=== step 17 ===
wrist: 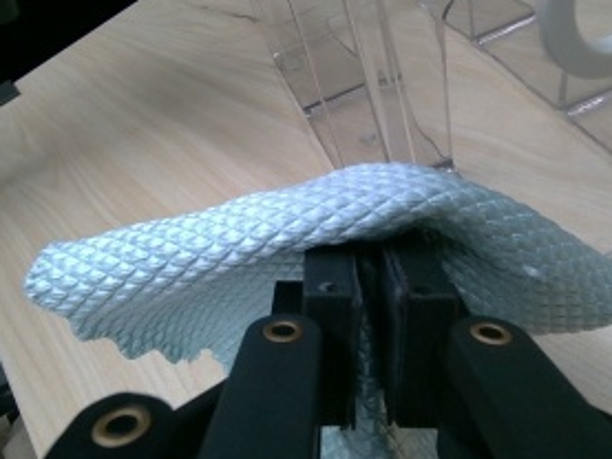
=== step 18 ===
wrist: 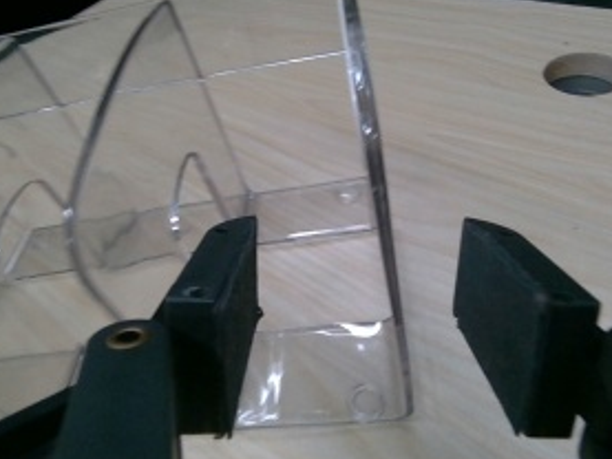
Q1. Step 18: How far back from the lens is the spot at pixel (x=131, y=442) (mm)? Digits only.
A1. 51

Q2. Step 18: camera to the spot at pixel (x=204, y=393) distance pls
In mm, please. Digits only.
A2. 75

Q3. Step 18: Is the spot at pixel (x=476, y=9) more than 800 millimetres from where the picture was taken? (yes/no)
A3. no

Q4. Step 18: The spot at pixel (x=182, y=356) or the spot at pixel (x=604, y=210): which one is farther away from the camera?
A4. spot at pixel (x=604, y=210)

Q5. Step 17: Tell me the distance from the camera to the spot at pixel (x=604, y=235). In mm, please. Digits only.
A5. 172

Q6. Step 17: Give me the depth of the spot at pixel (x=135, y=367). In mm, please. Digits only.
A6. 202

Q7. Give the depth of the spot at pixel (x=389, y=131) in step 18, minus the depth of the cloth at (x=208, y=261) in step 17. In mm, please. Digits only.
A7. 223

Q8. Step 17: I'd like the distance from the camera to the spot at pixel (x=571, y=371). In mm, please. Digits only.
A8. 148

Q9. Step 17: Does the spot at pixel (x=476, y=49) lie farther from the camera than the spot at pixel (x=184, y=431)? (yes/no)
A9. yes

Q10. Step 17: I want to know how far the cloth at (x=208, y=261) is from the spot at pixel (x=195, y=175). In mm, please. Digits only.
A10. 194

